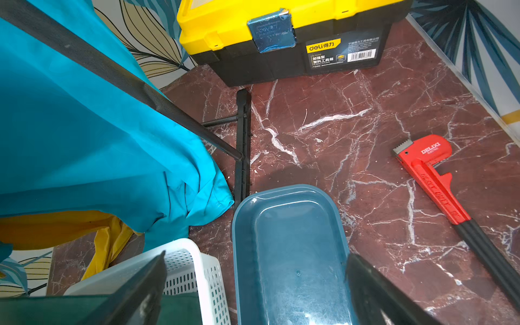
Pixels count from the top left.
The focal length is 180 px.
measured fingertip distance to the blue tray at (295, 239)	241 millimetres
